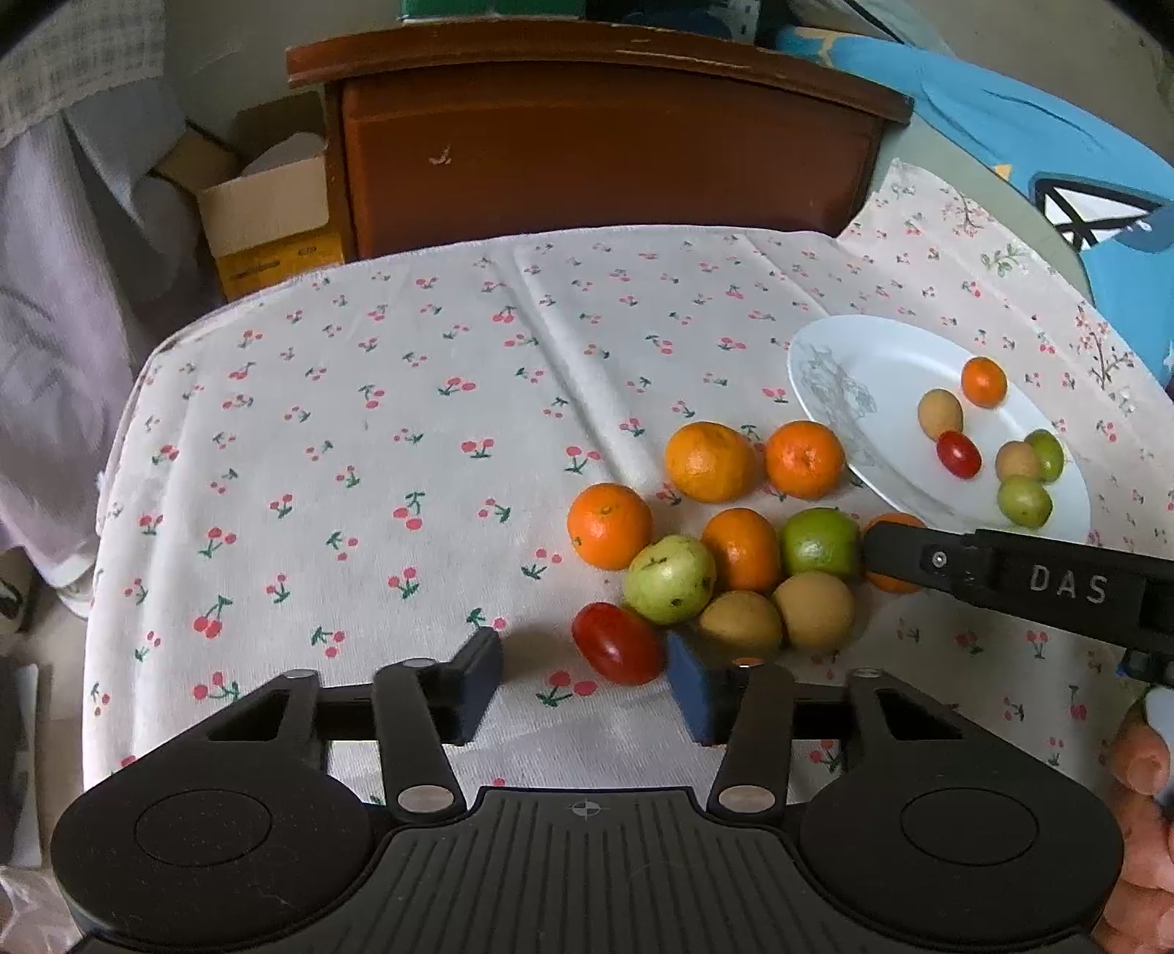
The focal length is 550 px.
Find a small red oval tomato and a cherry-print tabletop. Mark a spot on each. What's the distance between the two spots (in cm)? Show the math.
Small red oval tomato: at (618, 644), depth ≈ 15.7 cm
Cherry-print tabletop: at (382, 441), depth ≈ 22.8 cm
Offset in the image plane ≈ 12.1 cm
Depth offset = 22.8 - 15.7 = 7.1 cm
Distance = √(offset in the image plane² + depth offset²) = √(12.1² + 7.1²) = 14.0 cm
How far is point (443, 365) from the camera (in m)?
0.266
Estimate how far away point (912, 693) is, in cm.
8.2
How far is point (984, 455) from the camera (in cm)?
25.2
